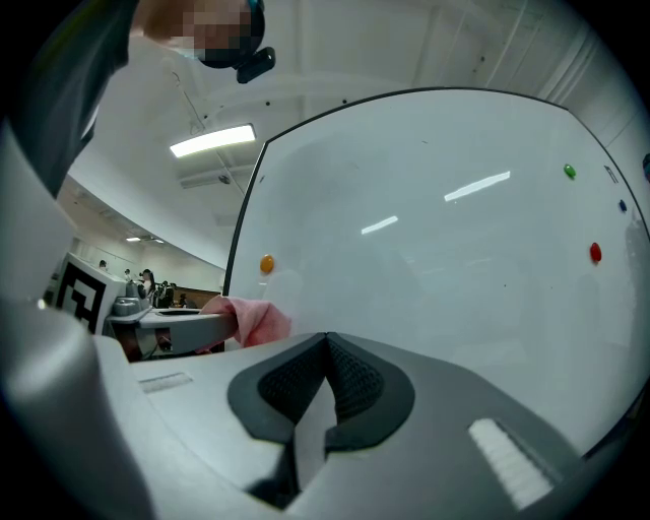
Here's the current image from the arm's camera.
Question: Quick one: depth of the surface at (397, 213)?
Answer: 195 mm

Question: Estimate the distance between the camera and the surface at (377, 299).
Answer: 176 mm

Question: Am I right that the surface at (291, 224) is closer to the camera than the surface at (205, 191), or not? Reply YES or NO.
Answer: YES

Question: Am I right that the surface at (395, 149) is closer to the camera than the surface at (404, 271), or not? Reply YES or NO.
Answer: NO

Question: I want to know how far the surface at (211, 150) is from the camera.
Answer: 2026 mm

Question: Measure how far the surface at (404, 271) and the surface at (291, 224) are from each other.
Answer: 199 mm

